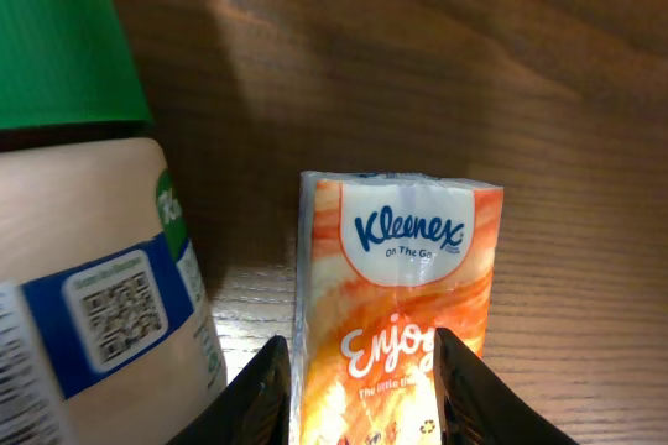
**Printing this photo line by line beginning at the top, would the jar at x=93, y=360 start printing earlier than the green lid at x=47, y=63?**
No

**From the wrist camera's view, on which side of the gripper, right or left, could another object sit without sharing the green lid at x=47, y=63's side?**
Right

